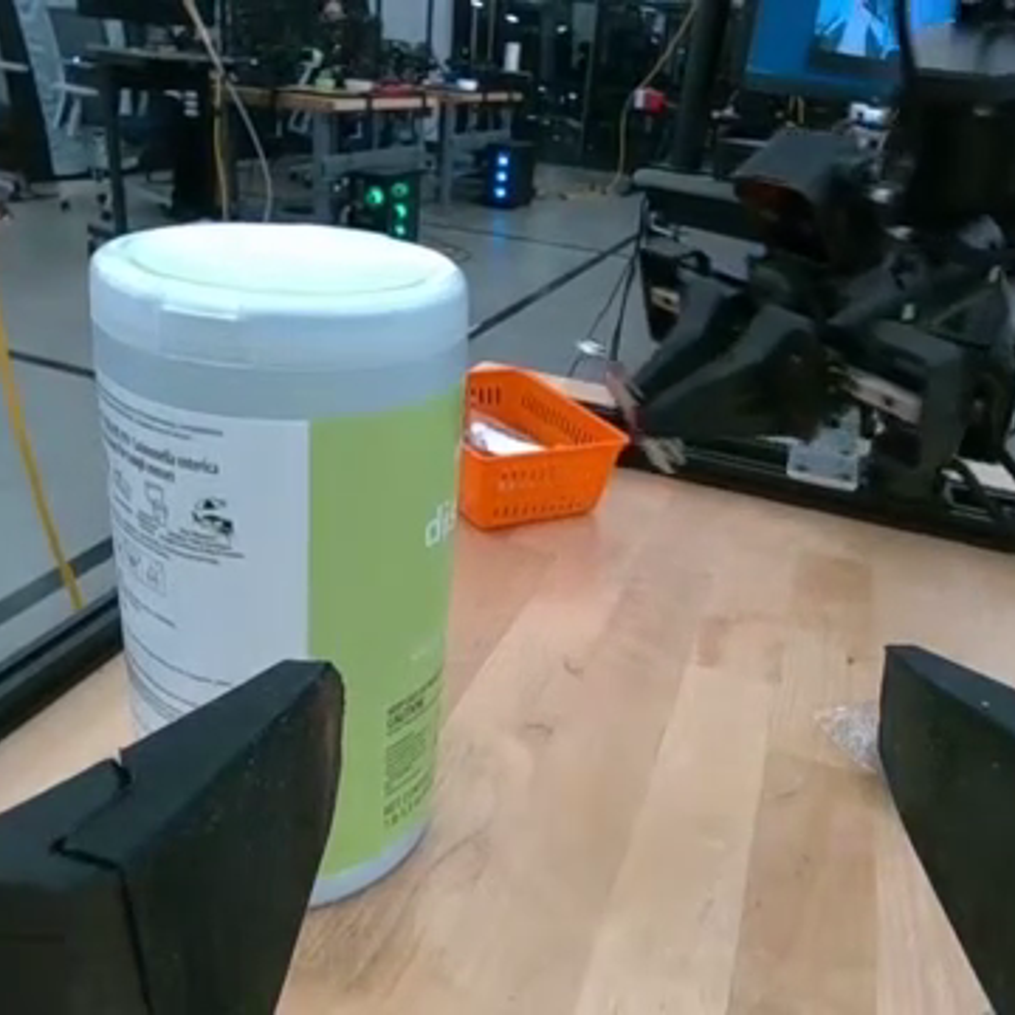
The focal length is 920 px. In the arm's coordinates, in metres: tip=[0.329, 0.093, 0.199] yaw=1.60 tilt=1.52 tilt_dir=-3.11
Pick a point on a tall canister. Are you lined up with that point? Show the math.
Tall canister: pixel (283, 537)
Where the gripper would land if lowered straight down: below the image
Offset right in the image ≈ -0.072 m
Offset up in the image ≈ 0.131 m
Image right, in the arm's axes = (cos(yaw), sin(yaw)) = (cos(1.60), sin(1.60)) = (-0.029, 1.000)
Image up, in the arm's axes = (-sin(yaw), cos(yaw)) = (-1.000, -0.029)
Move = offset right × image right + offset up × image up = -0.072 × (-0.029, 1.000) + 0.131 × (-1.000, -0.029) = (-0.129, -0.076) m
Goal = tip + move = (0.329, 0.093) + (-0.129, -0.076) = (0.200, 0.017) m
Distance to move = √((-0.129)² + (-0.076)²) = 0.150 m
Lined up (within 0.02 m)? 0.150 ≥ 0.02, so no
